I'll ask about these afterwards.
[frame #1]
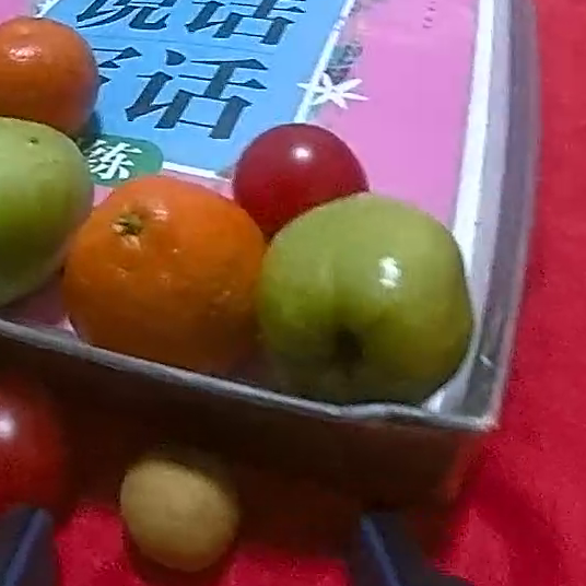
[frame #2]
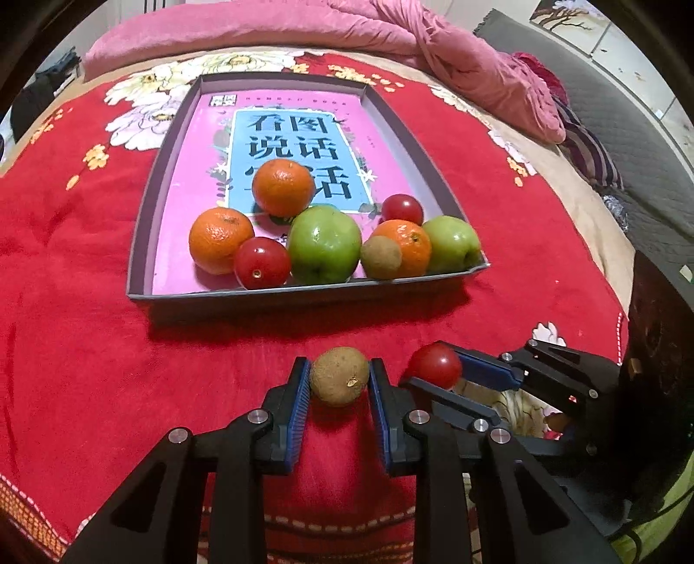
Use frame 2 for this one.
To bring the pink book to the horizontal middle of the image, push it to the right.
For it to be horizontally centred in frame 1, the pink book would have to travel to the left.
